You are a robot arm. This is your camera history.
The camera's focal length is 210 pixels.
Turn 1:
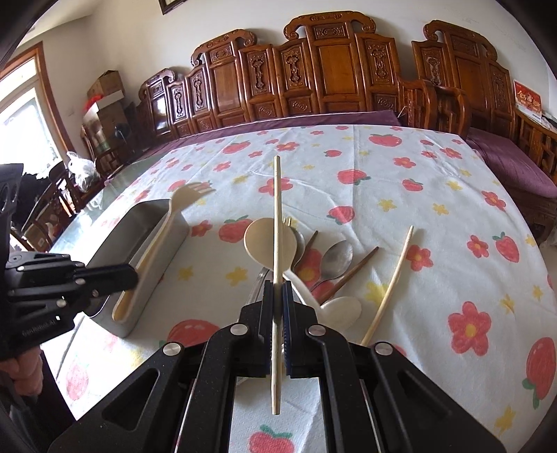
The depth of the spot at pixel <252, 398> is 5.3 inches.
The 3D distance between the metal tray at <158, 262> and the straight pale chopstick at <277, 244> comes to 7.6 inches.
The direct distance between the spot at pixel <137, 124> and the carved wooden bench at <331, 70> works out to 69.0 inches.
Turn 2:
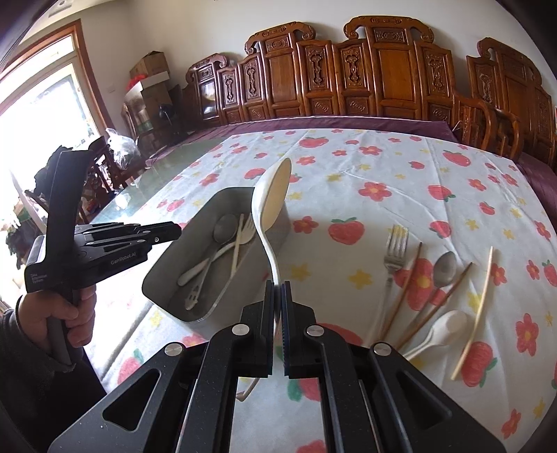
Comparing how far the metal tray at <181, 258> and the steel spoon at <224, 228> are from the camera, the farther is the steel spoon.
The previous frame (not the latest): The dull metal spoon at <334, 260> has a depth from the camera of 8.2 inches.
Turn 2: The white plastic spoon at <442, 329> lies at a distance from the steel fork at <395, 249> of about 4.7 inches.
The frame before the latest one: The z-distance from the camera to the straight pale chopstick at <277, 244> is 5.4 inches.
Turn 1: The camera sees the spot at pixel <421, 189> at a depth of 10.4 inches.
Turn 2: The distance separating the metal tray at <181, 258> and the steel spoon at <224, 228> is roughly 3.5 inches.
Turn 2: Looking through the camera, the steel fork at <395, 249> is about 9.3 inches away.
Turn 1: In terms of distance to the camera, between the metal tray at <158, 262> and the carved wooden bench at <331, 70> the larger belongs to the carved wooden bench.
